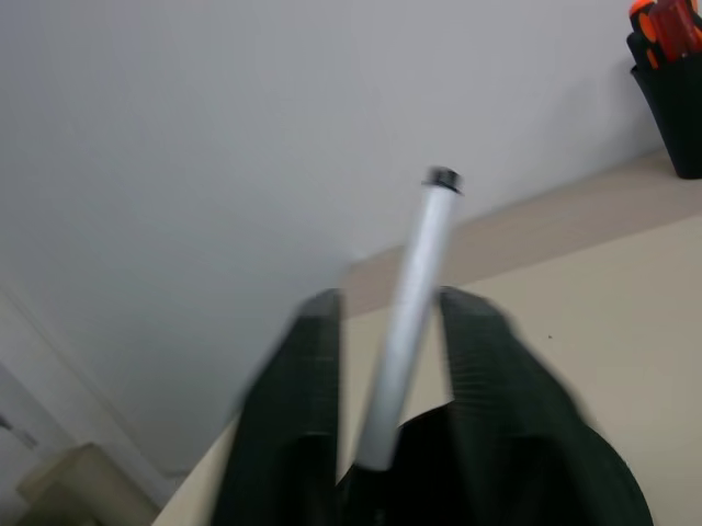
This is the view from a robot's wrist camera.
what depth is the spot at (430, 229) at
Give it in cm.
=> Around 10.6cm.
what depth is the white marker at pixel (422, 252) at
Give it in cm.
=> Around 10.5cm.
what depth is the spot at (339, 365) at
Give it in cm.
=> Around 7.3cm.
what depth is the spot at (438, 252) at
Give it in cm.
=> Around 10.6cm.
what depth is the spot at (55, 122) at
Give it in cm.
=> Around 84.7cm.
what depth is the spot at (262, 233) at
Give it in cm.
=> Around 80.1cm.
